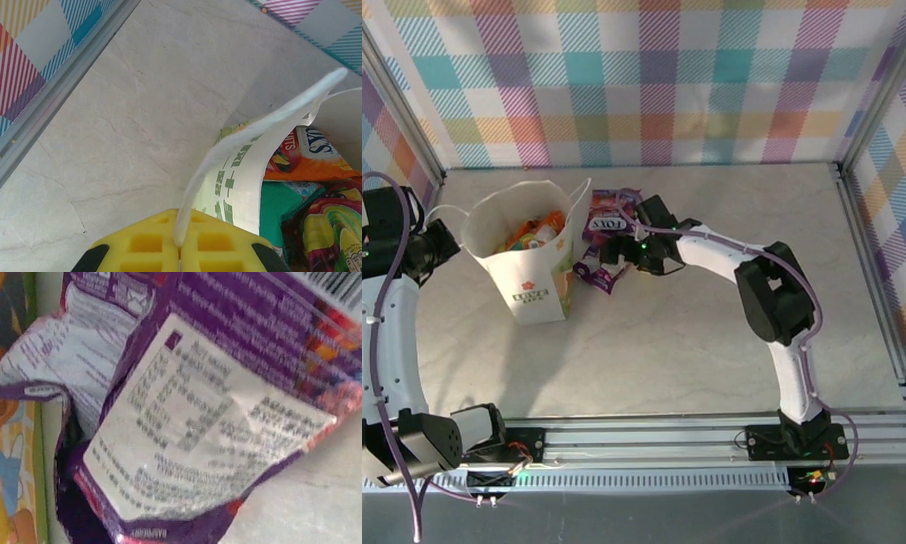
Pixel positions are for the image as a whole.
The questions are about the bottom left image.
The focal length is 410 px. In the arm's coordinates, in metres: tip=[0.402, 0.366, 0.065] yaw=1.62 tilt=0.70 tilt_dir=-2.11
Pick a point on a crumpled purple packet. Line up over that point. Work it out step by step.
Crumpled purple packet: pixel (228, 383)
Going straight down, the gripper lands at: (251, 481)
Offset right in the image ≈ 0.003 m
Offset up in the image ≈ 0.029 m
Image right, in the arm's axes = (cos(yaw), sin(yaw)) = (cos(1.62), sin(1.62)) = (-0.049, 0.999)
Image up, in the arm's axes = (-sin(yaw), cos(yaw)) = (-0.999, -0.049)
Move = offset right × image right + offset up × image up = 0.003 × (-0.049, 0.999) + 0.029 × (-0.999, -0.049) = (-0.029, 0.002) m
New position = tip + move = (0.402, 0.366) + (-0.029, 0.002) = (0.373, 0.368) m
Length of the move = √((-0.029)² + 0.002²) = 0.029 m
Lined up to begin with (within 0.02 m)? 0.029 ≥ 0.02, so no
